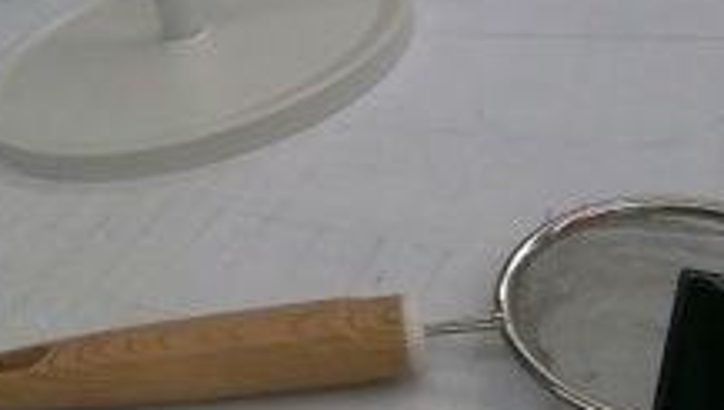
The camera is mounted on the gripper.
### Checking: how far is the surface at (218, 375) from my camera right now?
roughly 16.3cm

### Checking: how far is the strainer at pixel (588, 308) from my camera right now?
roughly 18.4cm

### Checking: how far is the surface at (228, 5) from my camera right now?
roughly 35.6cm

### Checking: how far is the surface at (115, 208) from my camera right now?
roughly 24.7cm

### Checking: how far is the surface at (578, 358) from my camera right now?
roughly 17.2cm

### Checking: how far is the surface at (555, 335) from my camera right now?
roughly 17.8cm

